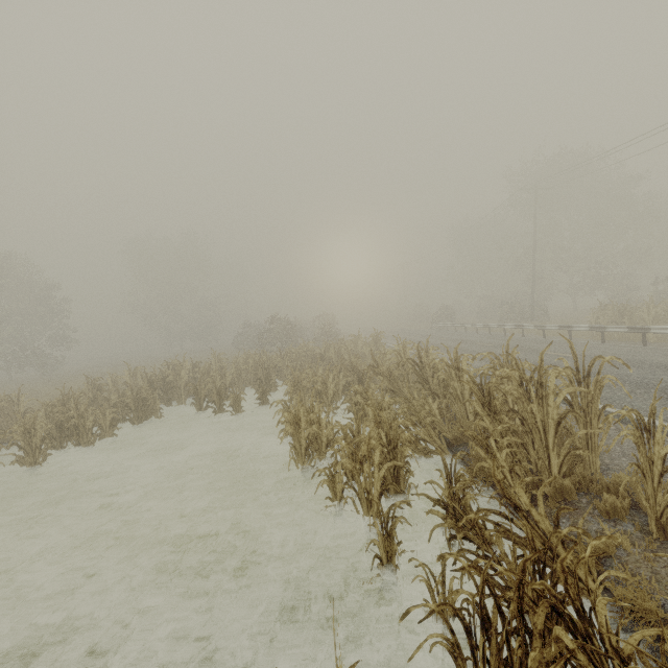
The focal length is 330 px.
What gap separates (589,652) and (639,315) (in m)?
19.2

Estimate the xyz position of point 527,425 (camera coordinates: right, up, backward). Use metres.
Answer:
(2.81, -1.33, -4.85)

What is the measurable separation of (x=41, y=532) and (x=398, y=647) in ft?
23.8

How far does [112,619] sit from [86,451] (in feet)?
26.4

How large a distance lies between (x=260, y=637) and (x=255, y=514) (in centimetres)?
266

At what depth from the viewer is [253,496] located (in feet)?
23.4

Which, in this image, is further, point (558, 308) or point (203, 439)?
point (558, 308)

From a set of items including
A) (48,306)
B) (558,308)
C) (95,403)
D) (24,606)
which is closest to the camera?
(24,606)

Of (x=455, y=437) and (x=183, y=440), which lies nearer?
(x=455, y=437)

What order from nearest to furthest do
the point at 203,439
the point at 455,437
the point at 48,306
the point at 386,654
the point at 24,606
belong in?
the point at 386,654 < the point at 24,606 < the point at 455,437 < the point at 203,439 < the point at 48,306

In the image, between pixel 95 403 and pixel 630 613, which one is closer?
pixel 630 613

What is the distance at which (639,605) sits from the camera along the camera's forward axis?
2.93 m

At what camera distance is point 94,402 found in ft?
40.8

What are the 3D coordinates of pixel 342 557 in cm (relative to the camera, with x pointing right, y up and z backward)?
(13, -335, -500)

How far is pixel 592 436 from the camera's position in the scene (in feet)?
16.5

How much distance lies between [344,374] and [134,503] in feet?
25.6

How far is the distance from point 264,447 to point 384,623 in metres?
6.62

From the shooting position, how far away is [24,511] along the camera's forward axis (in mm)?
7539

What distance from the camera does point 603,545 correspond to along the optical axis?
3535 millimetres

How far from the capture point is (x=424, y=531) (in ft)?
17.6

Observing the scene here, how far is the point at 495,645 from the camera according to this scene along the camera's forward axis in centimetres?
241
